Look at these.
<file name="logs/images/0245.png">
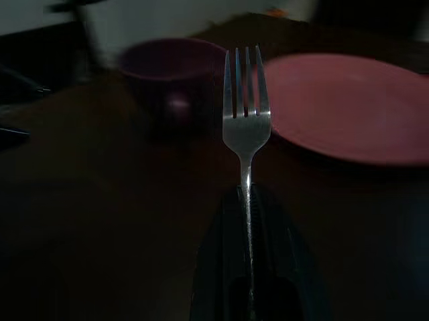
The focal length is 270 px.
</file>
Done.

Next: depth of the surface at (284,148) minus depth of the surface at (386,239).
7 centimeters
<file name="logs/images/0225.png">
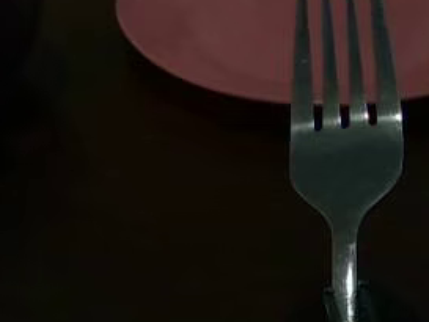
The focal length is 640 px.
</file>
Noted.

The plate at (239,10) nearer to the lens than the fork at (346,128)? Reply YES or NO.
NO
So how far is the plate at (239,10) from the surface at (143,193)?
15 centimeters
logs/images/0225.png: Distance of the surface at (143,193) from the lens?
24 centimeters
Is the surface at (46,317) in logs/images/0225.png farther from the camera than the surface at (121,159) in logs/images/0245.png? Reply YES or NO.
NO
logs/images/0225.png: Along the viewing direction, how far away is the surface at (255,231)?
22 centimeters
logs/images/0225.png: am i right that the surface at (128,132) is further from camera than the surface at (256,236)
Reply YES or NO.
YES
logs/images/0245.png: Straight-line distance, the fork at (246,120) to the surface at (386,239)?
13 centimeters
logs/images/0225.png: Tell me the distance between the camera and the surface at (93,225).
23 centimeters
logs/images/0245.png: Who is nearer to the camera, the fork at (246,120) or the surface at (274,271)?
The surface at (274,271)
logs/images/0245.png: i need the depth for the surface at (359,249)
17 centimeters
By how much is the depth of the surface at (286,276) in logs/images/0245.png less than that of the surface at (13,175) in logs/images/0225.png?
19 centimeters
